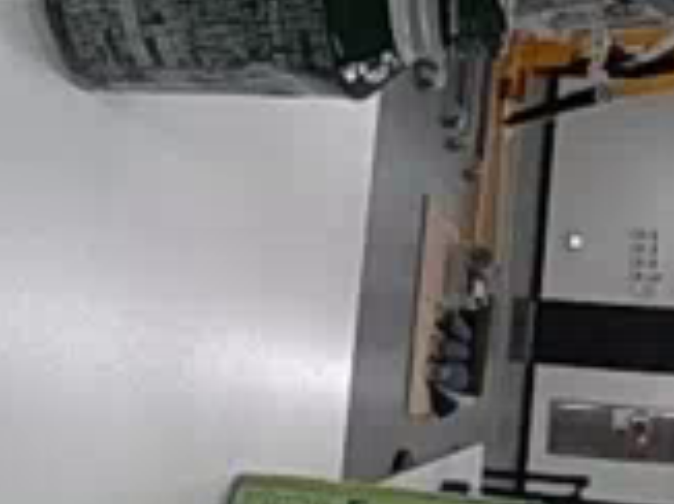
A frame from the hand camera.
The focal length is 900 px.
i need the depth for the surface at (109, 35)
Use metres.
0.275 metres
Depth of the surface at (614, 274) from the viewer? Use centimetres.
1043.4 centimetres
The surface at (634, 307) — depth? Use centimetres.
1034.7 centimetres
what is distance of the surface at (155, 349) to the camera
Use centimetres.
36.3 centimetres
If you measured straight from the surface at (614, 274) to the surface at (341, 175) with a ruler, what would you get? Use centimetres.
1040.3 centimetres
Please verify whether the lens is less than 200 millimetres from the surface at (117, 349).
no
